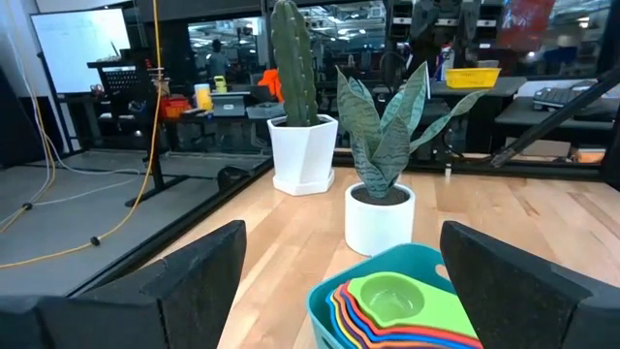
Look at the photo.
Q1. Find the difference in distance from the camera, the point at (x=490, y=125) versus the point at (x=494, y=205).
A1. The gap is 0.48 meters.

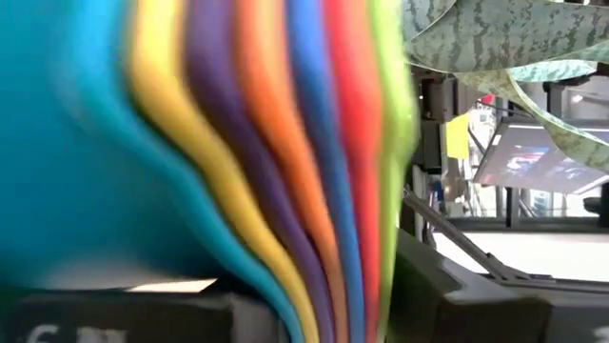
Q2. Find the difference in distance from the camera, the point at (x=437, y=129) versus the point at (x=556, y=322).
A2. The gap is 0.89 meters.

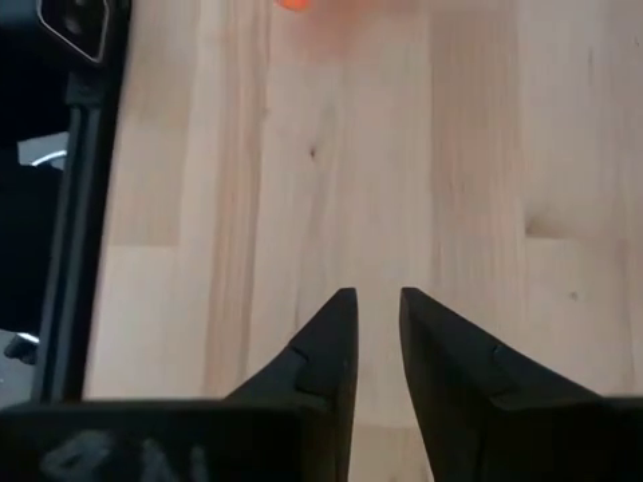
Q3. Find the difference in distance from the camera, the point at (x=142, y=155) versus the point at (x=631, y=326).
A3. The gap is 0.05 meters.

